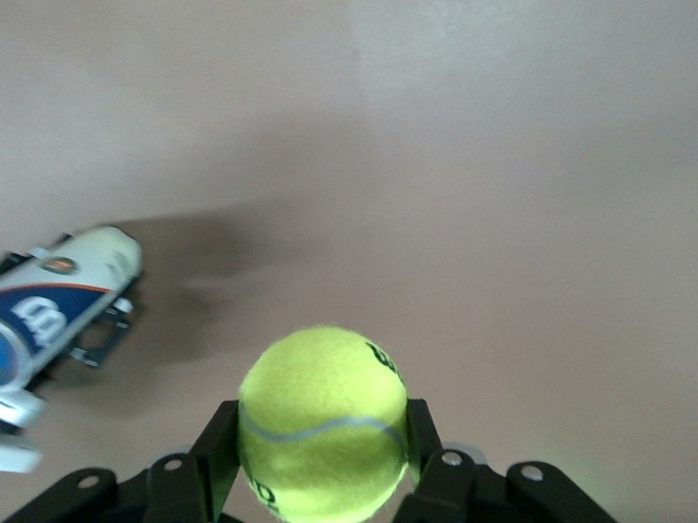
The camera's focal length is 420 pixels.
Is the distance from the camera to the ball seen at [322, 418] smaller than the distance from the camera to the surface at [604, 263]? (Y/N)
Y

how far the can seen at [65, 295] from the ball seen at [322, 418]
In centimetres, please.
33.3 cm

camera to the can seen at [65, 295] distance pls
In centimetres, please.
36.0 cm

